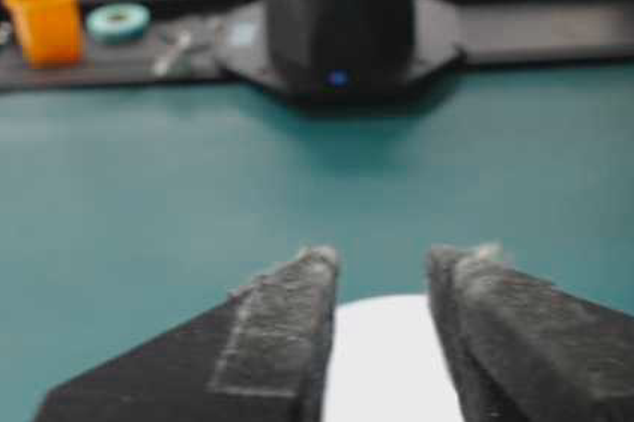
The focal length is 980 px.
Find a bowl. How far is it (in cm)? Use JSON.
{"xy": [386, 379], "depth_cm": 46.8}
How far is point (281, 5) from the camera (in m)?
0.729
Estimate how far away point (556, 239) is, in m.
0.598
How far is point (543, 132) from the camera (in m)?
0.698
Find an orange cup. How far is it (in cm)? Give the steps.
Location: (45, 20)
Edges: (13, 24), (82, 18)
Apparent size = √((82 − 13)² + (24 − 18)²) = 69 px
True size ≈ 5.5 cm
Depth = focal length × true size / apparent size = 980 × 5.5 / 69 = 78.1 cm
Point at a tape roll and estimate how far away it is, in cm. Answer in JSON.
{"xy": [117, 21], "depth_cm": 86.1}
